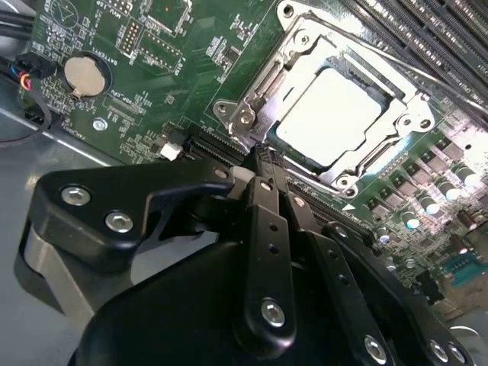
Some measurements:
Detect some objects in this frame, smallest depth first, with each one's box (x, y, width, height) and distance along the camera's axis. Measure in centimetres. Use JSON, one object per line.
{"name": "silver screw", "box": [261, 300, 24, 28], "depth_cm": 6.3}
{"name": "silver screw", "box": [364, 335, 23, 29], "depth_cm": 6.5}
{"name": "silver screw", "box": [105, 212, 28, 21], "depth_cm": 7.0}
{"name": "silver screw", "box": [61, 186, 30, 20], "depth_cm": 7.0}
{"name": "silver screw", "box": [429, 340, 19, 23], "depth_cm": 7.7}
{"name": "silver screw", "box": [448, 343, 18, 21], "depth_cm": 8.0}
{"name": "silver screw", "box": [215, 169, 13, 10], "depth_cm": 11.1}
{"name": "black memory slot", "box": [400, 0, 88, 78], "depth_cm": 13.9}
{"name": "silver screw", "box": [93, 117, 15, 14], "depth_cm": 16.7}
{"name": "silver cylindrical capacitor", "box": [455, 166, 25, 21], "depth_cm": 16.9}
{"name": "silver cylindrical capacitor", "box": [437, 181, 24, 20], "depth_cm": 17.6}
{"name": "silver cylindrical capacitor", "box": [419, 196, 21, 19], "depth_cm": 18.1}
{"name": "silver cylindrical capacitor", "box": [400, 211, 20, 19], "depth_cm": 18.9}
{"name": "silver cylindrical capacitor", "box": [457, 210, 20, 20], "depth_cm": 18.9}
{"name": "silver cylindrical capacitor", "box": [376, 226, 14, 18], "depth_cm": 19.8}
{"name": "silver screw", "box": [406, 258, 10, 11], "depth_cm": 21.9}

